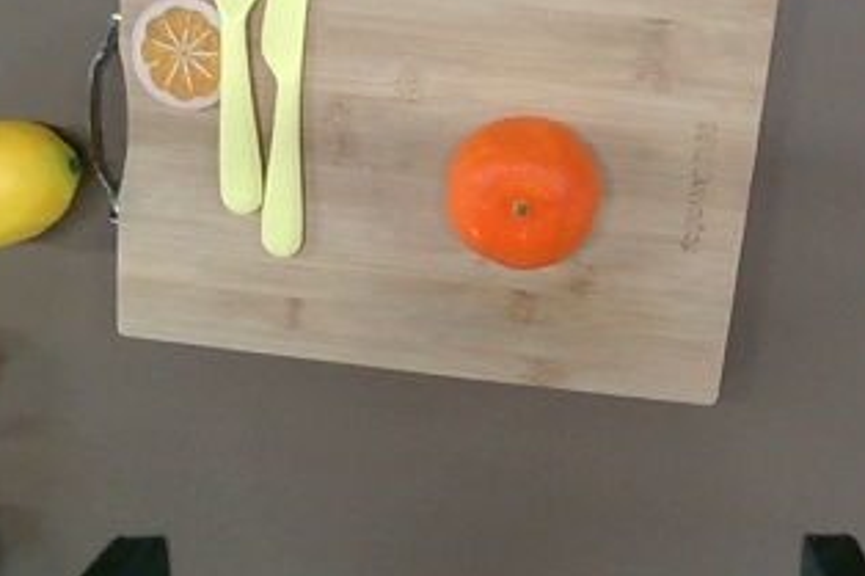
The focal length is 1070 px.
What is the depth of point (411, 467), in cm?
59.6
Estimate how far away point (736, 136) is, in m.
0.541
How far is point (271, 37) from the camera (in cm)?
53.5
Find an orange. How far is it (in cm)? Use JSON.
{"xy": [522, 186], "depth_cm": 48.7}
